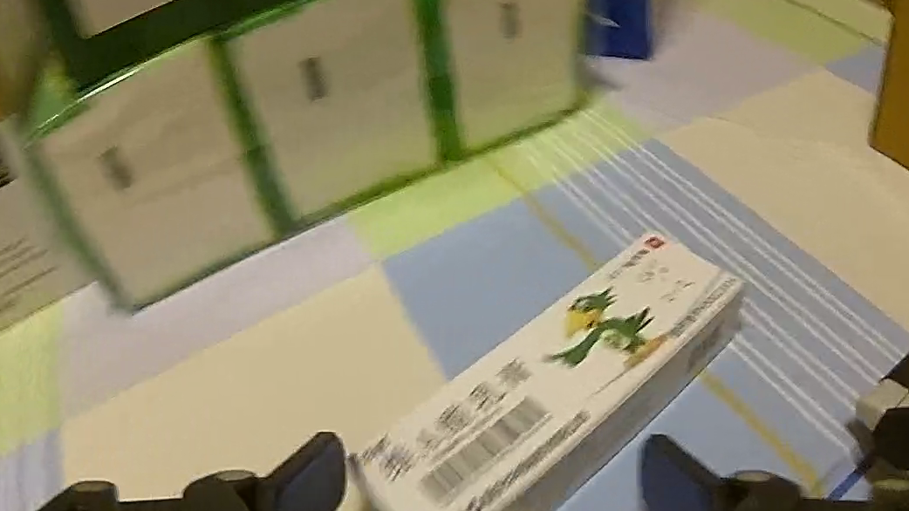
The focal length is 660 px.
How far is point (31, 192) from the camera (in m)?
0.23
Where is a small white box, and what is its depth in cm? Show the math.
Position in the image: (555, 395)
Opposite edges: (512, 333), (608, 460)
Span in pixels = √((608 − 512)² + (460 − 333)²) = 159 px
True span ≈ 4.5 cm
Distance = focal length × true span ÷ span in pixels = 660 × 4.5 ÷ 159 = 18.7 cm
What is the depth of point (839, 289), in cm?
22.0
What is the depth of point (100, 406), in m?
0.21
